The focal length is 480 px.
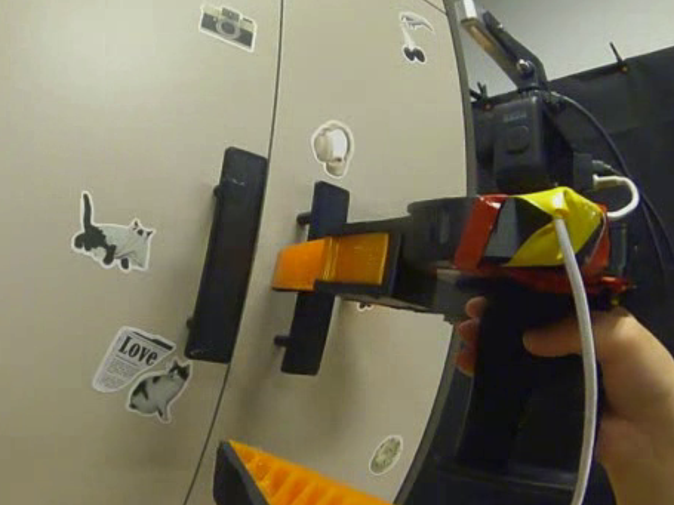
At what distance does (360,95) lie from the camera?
16.42 inches

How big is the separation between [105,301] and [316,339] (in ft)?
0.470

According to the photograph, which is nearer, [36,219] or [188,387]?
[36,219]

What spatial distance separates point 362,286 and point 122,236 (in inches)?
5.90

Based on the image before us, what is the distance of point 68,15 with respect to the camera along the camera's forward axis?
0.249 meters

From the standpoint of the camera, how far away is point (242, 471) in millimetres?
132

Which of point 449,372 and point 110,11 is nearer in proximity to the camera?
point 110,11

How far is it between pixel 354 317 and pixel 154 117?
0.235 m

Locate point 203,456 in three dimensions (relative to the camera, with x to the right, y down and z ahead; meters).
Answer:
(-0.079, 0.168, 0.307)

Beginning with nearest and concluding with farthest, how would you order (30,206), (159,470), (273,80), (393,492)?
(30,206) → (159,470) → (273,80) → (393,492)

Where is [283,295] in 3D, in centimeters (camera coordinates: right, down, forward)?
(-3.8, 3.5, 34.8)

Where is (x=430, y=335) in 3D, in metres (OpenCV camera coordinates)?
(0.098, 0.089, 0.458)

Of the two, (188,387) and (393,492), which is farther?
(393,492)

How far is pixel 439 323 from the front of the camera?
1.532 feet

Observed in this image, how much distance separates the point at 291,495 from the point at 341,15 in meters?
0.449

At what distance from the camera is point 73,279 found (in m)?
0.249

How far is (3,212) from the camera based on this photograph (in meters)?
0.220

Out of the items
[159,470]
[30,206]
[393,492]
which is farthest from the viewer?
[393,492]

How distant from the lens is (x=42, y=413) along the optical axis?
23.4cm

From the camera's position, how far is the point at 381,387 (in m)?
0.416

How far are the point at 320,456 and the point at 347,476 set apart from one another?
0.050 metres

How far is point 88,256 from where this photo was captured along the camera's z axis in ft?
0.836

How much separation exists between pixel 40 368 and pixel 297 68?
1.062 ft
